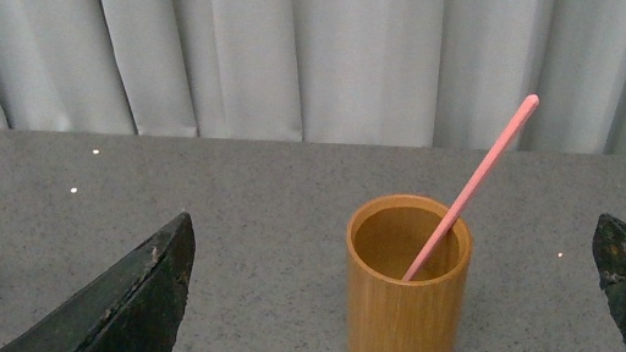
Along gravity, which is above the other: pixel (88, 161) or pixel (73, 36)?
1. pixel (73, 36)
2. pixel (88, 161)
1.
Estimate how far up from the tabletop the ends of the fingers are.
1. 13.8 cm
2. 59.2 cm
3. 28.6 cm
3.
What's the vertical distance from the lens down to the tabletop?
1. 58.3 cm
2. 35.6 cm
2.
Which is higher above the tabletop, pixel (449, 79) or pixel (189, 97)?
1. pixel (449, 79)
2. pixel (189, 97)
1.
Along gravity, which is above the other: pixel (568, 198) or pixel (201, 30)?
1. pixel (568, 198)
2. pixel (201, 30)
2.
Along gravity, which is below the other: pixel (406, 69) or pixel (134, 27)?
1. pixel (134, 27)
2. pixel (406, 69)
2.
